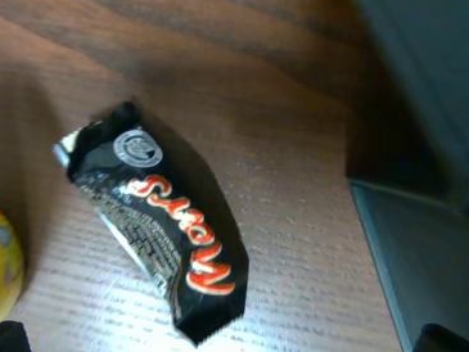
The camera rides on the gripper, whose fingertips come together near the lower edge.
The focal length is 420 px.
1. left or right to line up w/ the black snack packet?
left
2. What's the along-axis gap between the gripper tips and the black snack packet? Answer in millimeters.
about 47 mm
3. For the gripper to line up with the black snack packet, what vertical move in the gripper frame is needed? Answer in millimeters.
up 12 mm
